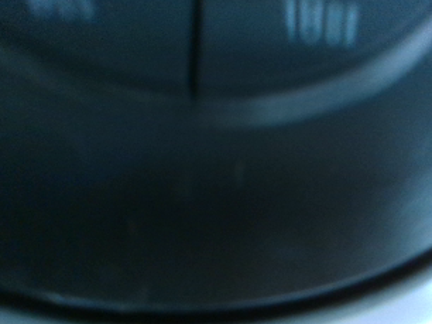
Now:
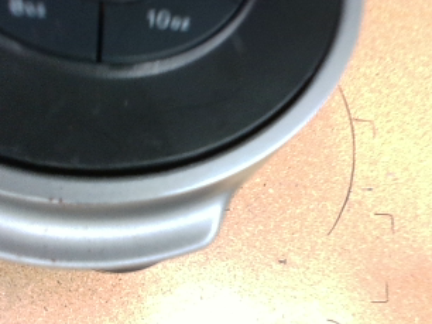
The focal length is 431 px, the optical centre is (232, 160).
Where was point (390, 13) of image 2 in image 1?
out of view
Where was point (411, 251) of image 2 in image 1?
out of view
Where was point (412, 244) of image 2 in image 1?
out of view
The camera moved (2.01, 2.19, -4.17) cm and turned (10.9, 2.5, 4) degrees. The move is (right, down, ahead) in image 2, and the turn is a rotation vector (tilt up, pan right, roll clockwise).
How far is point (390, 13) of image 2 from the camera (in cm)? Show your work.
In image 1: out of view, so can't triangulate
Depth ≈ 50.1 cm
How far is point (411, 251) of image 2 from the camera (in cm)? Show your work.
In image 1: out of view, so can't triangulate
Depth ≈ 42.7 cm
